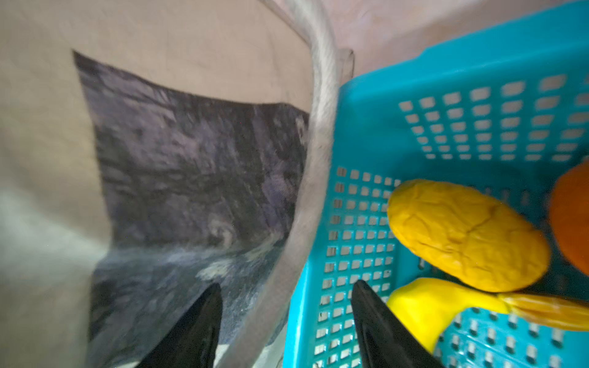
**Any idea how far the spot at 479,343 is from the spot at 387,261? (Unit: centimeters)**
7.2 centimeters.

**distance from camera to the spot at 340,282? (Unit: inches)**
6.0 inches.

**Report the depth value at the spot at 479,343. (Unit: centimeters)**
14.6 centimeters.

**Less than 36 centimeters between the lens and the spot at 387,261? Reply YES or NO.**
YES.

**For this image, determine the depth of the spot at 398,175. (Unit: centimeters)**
17.8 centimeters.

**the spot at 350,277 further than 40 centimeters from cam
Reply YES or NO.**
NO.

